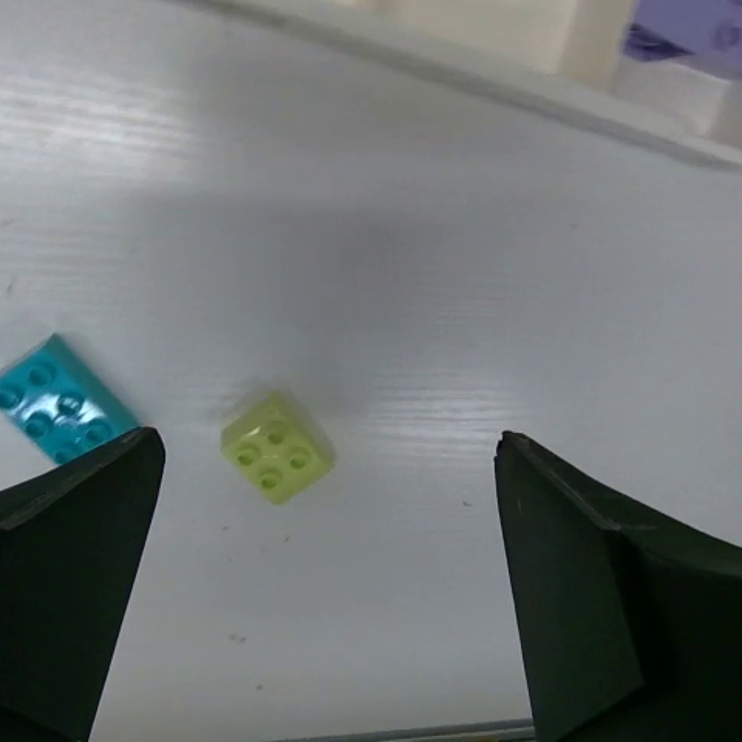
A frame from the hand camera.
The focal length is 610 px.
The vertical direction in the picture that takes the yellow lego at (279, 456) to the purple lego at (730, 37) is up.
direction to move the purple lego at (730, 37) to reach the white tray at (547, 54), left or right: left
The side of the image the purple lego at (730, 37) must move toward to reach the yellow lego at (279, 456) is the left.
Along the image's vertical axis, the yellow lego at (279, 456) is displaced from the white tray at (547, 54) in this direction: down.
